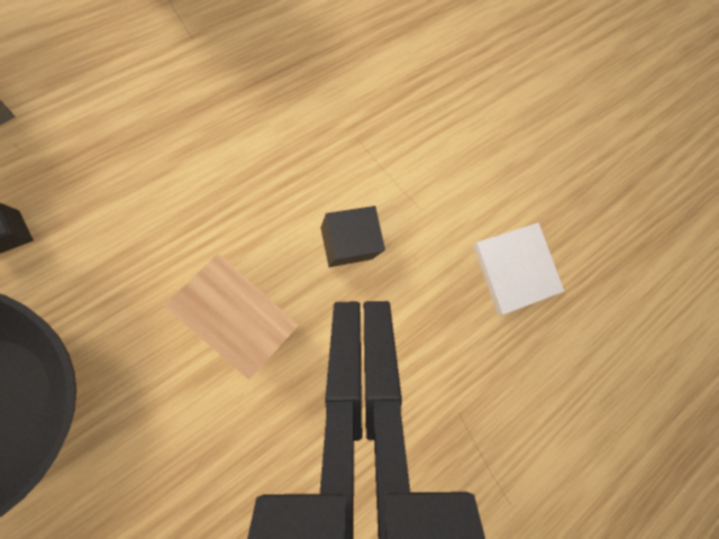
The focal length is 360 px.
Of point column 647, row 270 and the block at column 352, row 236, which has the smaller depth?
the block at column 352, row 236
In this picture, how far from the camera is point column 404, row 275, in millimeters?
225 millimeters
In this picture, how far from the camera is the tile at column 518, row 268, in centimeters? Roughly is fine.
23 centimeters
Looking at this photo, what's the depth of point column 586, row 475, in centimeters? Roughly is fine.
23 centimeters
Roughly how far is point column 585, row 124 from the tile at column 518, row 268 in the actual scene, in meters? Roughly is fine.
0.13 meters
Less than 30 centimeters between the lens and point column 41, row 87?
yes
